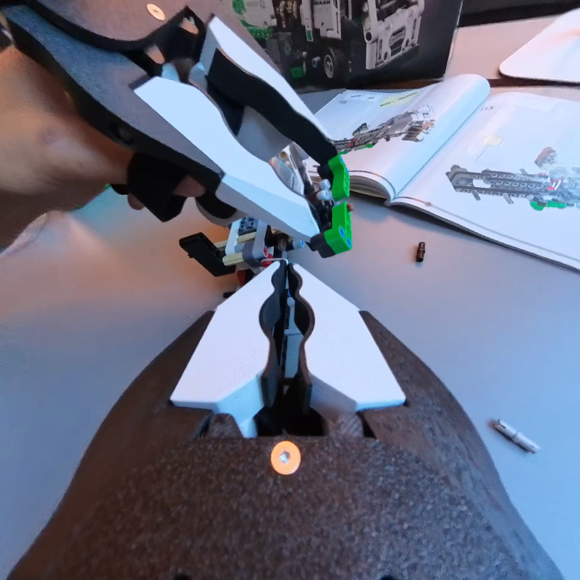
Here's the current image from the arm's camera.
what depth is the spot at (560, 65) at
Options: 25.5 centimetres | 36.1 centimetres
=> 25.5 centimetres
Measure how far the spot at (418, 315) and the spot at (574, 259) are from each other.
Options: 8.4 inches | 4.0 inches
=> 4.0 inches
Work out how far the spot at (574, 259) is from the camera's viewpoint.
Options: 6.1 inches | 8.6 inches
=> 6.1 inches
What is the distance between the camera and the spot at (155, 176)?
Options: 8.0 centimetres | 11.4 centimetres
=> 11.4 centimetres
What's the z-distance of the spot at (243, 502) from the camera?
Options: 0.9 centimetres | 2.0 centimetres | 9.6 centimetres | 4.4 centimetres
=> 4.4 centimetres
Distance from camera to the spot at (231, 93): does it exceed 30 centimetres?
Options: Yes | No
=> No
